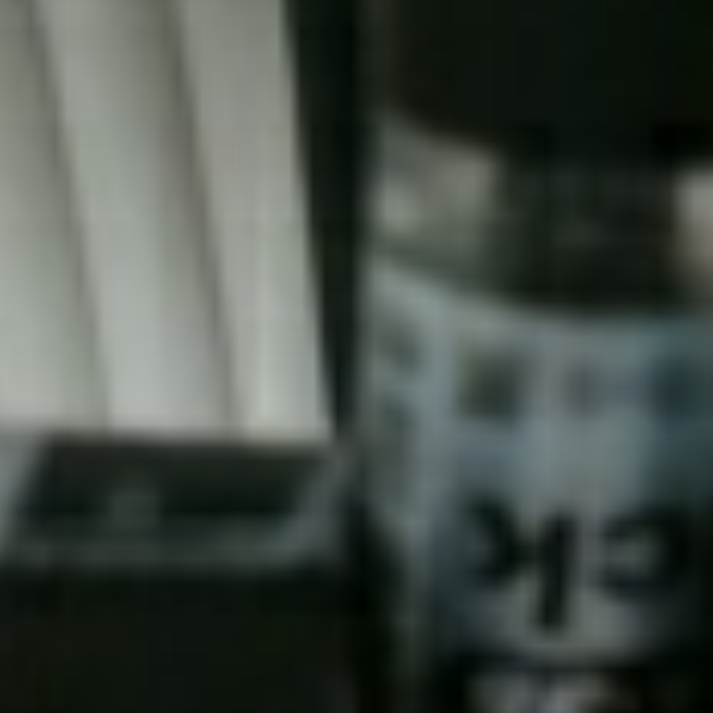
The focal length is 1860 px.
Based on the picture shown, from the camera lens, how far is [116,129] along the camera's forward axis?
145 mm

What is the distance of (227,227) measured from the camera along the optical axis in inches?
5.83

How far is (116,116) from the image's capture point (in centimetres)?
14.4

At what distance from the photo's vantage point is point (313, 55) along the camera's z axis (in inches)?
5.10

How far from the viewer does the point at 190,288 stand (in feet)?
0.497

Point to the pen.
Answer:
(596, 153)

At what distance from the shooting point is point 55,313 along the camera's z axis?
15.4 centimetres
